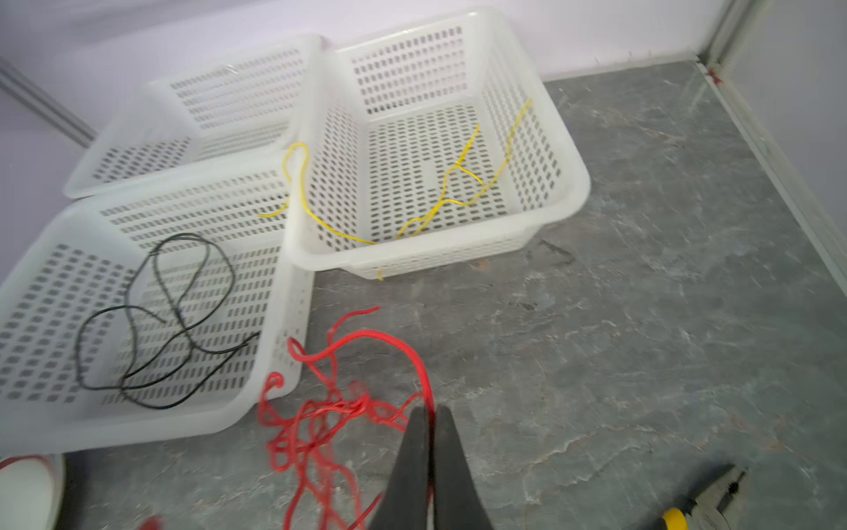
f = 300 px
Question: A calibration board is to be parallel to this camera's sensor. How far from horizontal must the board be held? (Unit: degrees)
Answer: ~31 degrees.

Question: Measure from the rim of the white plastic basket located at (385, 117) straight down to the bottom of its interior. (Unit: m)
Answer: ~0.100 m.

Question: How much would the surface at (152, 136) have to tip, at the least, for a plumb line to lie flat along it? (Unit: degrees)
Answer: ~12 degrees.

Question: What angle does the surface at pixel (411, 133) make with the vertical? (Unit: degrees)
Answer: ~90 degrees.

